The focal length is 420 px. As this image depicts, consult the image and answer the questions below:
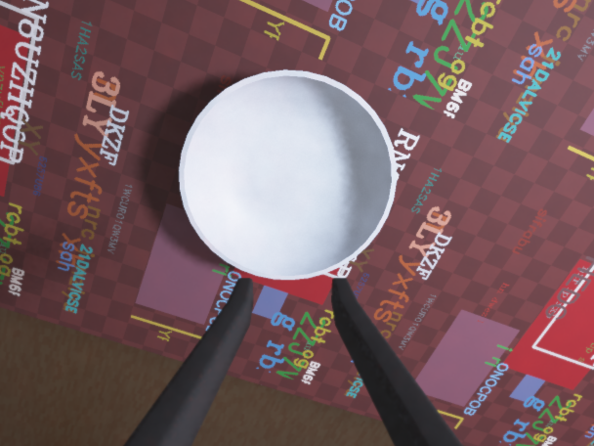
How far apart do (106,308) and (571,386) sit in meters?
0.397

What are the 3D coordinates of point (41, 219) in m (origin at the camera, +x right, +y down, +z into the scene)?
(-0.180, -0.002, 0.290)

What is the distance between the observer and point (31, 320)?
3.609 feet

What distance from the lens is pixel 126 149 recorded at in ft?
0.897

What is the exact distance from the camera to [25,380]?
117.6 centimetres

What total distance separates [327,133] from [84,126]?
0.158 m

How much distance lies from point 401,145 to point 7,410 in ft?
4.747

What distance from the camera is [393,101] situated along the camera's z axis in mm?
268

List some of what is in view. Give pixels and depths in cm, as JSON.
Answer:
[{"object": "bowl", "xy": [287, 174], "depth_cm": 28.0}]

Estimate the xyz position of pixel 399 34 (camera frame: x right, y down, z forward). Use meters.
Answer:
(0.062, -0.115, 0.253)

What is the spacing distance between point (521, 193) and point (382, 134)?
12.4 cm

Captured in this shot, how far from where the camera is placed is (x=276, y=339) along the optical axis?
13.25 inches

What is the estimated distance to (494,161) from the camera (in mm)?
286

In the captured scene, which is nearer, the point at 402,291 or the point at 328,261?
the point at 328,261

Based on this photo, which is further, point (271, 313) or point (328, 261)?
point (271, 313)

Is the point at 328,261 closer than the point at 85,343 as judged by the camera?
Yes

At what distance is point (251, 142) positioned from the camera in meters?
0.271

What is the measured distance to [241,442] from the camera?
51.05 inches
